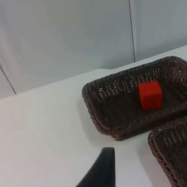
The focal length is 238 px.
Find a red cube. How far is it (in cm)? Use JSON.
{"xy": [151, 94], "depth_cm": 56.6}
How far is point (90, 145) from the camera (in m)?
0.562
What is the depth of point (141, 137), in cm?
56.2
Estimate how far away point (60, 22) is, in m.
0.649
